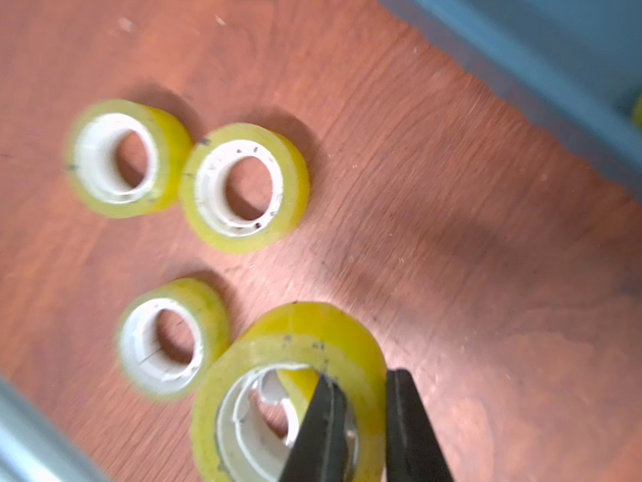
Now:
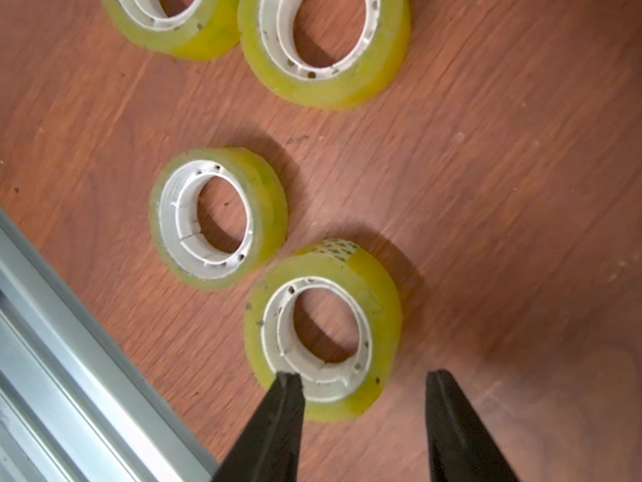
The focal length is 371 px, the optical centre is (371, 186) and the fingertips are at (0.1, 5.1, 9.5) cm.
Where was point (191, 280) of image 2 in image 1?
[151, 395]
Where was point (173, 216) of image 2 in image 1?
[134, 344]
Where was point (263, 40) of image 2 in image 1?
[201, 208]
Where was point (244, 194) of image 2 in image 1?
[194, 320]
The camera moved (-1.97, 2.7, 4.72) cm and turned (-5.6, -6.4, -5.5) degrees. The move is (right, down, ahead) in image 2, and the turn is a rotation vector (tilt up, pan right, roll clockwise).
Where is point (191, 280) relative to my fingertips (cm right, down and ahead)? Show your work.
In image 1: (151, 395)
Lens distortion: small, but non-square pixels can throw off triangulation
Estimated depth ≈ 11.8 cm
Right of the camera ≈ -5.7 cm
Down from the camera ≈ 2.8 cm
From the fingertips = (right, down, depth) − fingertips = (-5.7, 2.8, 11.8) − (0.1, 5.1, 9.5) = (-5.8, -2.3, 2.3) cm
Would closing now pinch that exact spot? no
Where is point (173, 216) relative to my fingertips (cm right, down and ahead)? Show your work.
In image 1: (134, 344)
Lens distortion: small, but non-square pixels can throw off triangulation
Estimated depth ≈ 12.3 cm
Right of the camera = (x − centre x) × depth / focal length = (173 − 371) × 12.3 / 371 = -6.6 cm
Down from the camera = (y − centre y) × depth / focal length = (216 − 186) × 12.3 / 371 = 1.0 cm
From the fingertips = (right, down, depth) − fingertips = (-6.6, 1.0, 12.3) − (0.1, 5.1, 9.5) = (-6.7, -4.1, 2.8) cm
Would closing now pinch that exact spot? no
